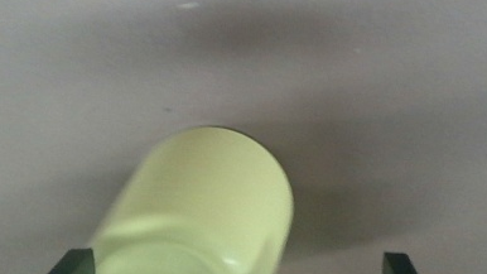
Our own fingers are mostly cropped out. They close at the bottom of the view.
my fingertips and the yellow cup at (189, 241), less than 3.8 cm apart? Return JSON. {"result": true}
